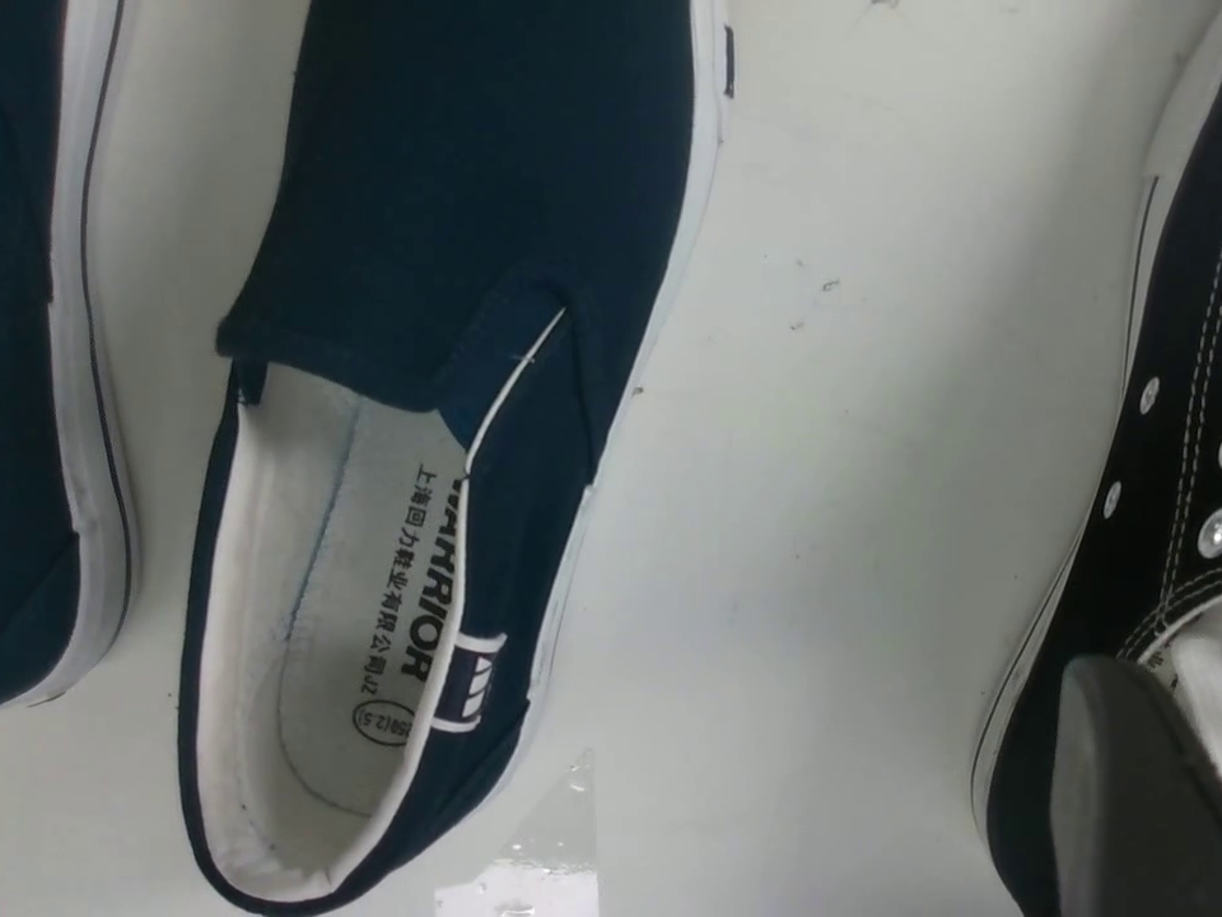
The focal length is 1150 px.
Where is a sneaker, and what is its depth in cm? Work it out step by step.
Location: (504, 131)
Endpoints: (230, 383), (591, 486)
Span in pixels = sqrt((591 - 230)^2 + (486 - 383)^2) = 375 px
Real span: about 8.1 cm
Depth = focal length * real span / span in pixels = 1150 * 8.1 / 375 = 24.8 cm
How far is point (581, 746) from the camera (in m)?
0.317
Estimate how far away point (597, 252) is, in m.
0.255
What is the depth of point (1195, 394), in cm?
23.7
